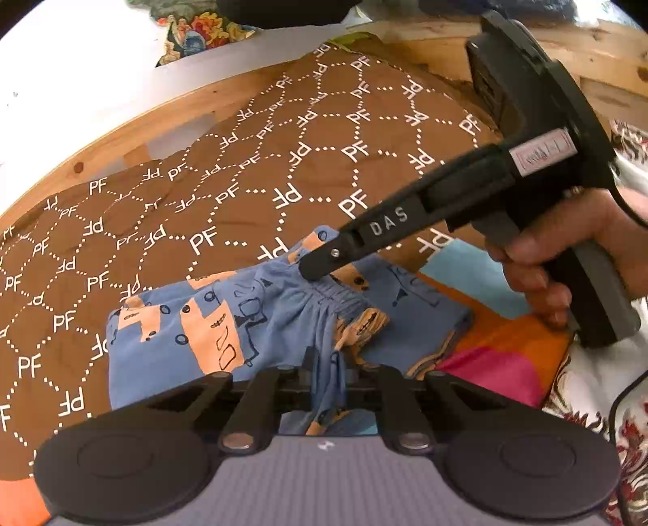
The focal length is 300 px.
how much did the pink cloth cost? can't tell from the photo
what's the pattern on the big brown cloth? it has white letters and dotted lines printed all over it.
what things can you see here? there's a pair of blue shorts, a black handheld device, a person's hand, a curved wooden edge and several pieces of fabric.
quick q: the brown lettered bedspread at (243,170) under 200 mm from the cam? Return a boolean. False
